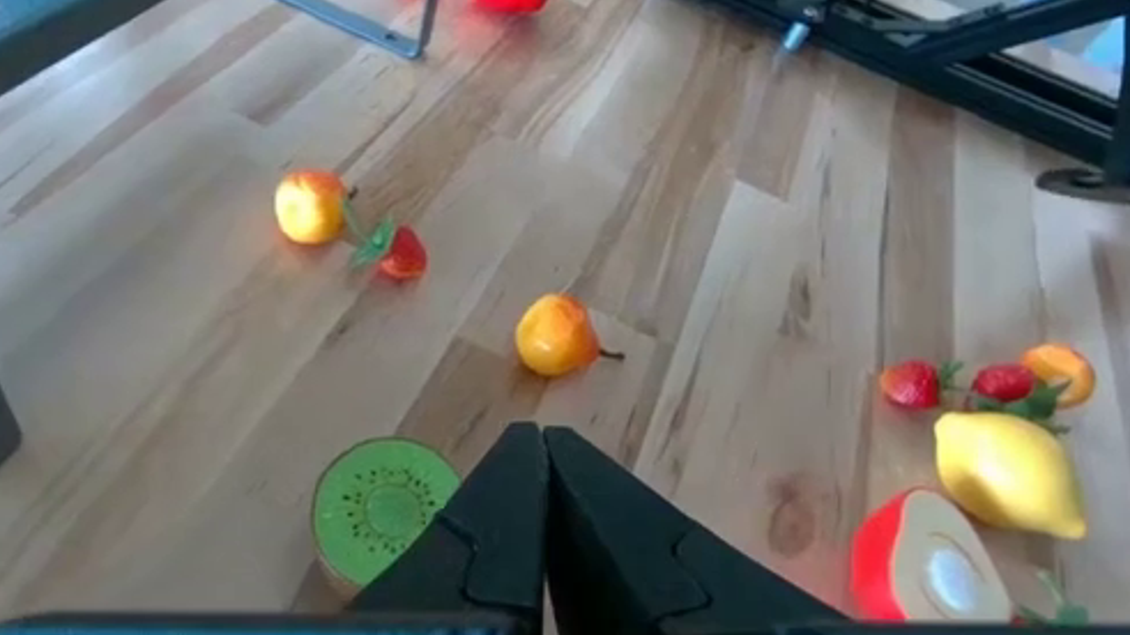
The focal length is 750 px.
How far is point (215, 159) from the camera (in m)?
0.344
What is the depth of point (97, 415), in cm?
25.7
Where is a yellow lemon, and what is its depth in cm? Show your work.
Location: (1006, 475)
Endpoints: (1001, 526), (1020, 420)
Span in pixels = √((1020 - 1001)² + (526 - 420)²) = 108 px
Actual span ≈ 4.3 cm
Distance from the camera = focal length × actual span / span in pixels = 750 × 4.3 / 108 = 29.9 cm
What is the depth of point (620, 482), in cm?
8.4
